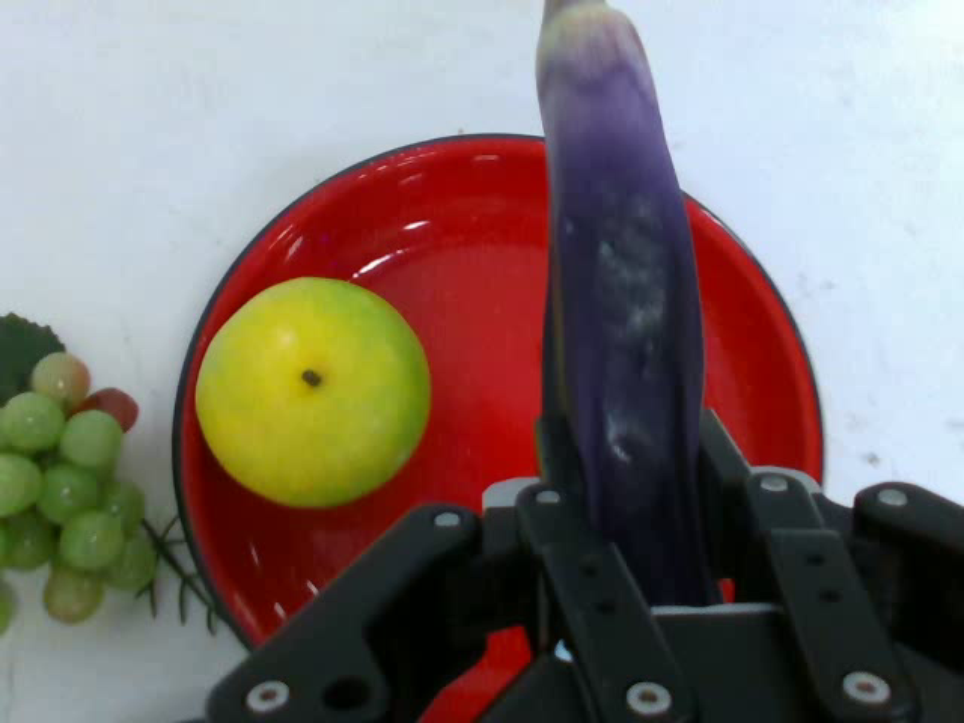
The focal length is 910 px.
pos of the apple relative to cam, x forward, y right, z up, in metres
0.306, -0.057, -0.012
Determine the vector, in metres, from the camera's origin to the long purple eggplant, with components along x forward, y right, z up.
0.166, 0.026, 0.007
